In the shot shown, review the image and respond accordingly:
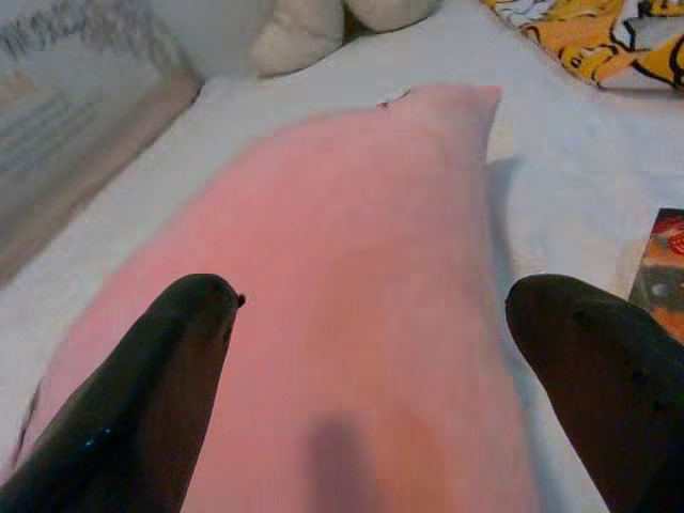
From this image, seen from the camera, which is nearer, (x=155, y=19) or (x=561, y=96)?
(x=561, y=96)

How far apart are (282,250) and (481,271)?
10.0 cm

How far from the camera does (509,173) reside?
43.2 cm

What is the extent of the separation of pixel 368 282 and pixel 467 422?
66mm

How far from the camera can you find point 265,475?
13.6 centimetres

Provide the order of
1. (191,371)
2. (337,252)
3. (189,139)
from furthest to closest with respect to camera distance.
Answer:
1. (189,139)
2. (337,252)
3. (191,371)

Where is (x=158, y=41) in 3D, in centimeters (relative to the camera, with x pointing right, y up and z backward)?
(-46.6, 54.5, -110.3)

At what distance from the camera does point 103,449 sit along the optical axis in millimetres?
56

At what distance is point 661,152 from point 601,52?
20.3 centimetres

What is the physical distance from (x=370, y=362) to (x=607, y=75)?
1.545 ft

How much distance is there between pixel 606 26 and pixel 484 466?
0.635m

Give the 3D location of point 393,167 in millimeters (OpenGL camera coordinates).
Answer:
(30, 50, -249)

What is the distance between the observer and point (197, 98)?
1.265 metres

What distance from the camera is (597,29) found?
56.2cm

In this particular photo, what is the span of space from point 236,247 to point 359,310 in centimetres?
8.2

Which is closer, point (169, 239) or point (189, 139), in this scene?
point (169, 239)

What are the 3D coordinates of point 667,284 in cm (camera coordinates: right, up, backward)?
(19.7, -1.8, -26.1)

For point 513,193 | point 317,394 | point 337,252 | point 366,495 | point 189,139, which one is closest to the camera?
point 366,495

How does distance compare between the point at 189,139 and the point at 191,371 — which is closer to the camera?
the point at 191,371

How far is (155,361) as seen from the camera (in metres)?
0.068

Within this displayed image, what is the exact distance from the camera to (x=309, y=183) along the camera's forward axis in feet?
0.807

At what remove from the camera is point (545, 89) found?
0.549 m

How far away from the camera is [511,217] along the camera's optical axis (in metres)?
0.379
